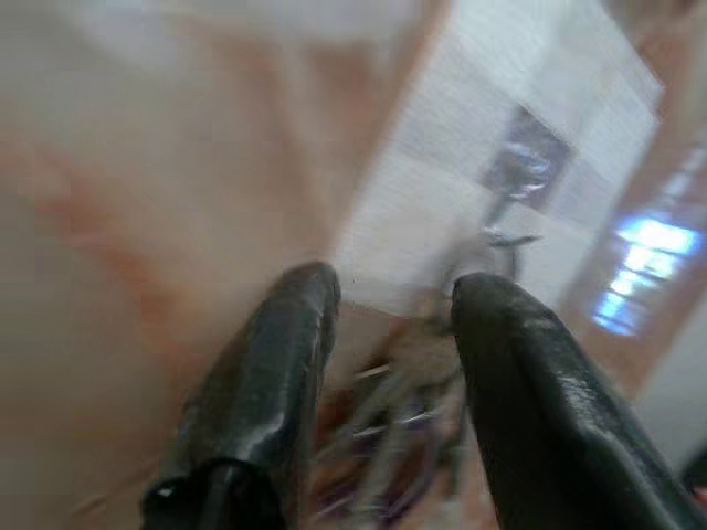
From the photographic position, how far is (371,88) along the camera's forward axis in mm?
102

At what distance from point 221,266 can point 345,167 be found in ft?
0.123

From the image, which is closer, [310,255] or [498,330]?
[498,330]

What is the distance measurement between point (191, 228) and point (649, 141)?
0.161m

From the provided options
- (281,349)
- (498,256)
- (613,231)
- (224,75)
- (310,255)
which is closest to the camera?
(281,349)

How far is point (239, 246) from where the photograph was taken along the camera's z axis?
0.331ft

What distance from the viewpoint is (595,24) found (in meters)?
0.125

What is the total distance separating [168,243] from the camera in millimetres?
94

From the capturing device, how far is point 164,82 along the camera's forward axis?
84 millimetres

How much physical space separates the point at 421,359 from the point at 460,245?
3.6 centimetres

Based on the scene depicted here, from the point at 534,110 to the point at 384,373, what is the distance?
8.8 cm

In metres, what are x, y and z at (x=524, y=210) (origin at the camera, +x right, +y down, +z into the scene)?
(0.054, -0.015, 0.139)

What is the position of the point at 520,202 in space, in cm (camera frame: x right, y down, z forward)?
(5.2, -1.7, 13.7)

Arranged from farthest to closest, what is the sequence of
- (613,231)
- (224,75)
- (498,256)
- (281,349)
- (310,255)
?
(613,231)
(498,256)
(310,255)
(224,75)
(281,349)

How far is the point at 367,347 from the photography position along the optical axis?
0.412 feet

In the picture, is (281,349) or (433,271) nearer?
(281,349)

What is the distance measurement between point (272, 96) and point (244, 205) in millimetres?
24

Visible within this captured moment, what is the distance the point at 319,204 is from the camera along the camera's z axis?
0.107 metres

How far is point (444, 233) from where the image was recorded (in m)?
0.126

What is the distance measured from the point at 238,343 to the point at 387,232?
0.196 feet

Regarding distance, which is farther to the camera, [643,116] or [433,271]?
[643,116]

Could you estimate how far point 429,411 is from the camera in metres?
0.134

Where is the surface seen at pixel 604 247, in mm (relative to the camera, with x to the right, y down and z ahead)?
(100, -3, 173)
